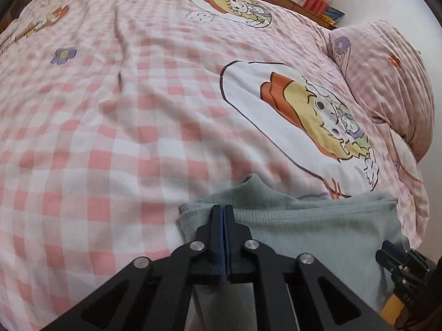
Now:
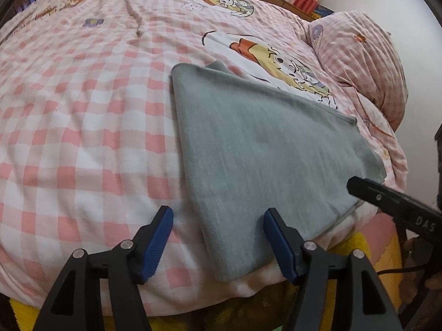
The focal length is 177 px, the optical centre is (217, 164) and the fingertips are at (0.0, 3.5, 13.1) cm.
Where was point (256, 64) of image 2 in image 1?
[300, 130]
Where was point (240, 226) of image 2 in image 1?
out of view
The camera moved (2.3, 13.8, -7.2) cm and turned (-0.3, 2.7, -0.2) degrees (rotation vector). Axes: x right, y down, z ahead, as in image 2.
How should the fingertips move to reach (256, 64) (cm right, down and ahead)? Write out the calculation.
Same point in image 1: (300, 130)
Lens distortion: too large to triangulate
Depth by eye ≈ 26.7 cm
Right of the camera ≈ 6.9 cm
Down from the camera ≈ -17.5 cm
From the fingertips = (right, down, depth) - fingertips = (6.9, -17.5, 26.7) - (0.0, 3.5, 13.1) = (6.9, -21.0, 13.6) cm
If I closed now, would that point be between the fingertips? no
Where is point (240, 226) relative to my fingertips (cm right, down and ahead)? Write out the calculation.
Same point in image 1: out of view, so can't triangulate
Depth by eye ≈ 11.2 cm
Right of the camera ≈ 1.5 cm
Down from the camera ≈ 4.1 cm
From the fingertips = (right, down, depth) - fingertips = (1.5, 4.1, 11.2) - (0.0, 3.5, 13.1) = (1.5, 0.6, -1.9) cm
If I closed now, would that point be between the fingertips? yes
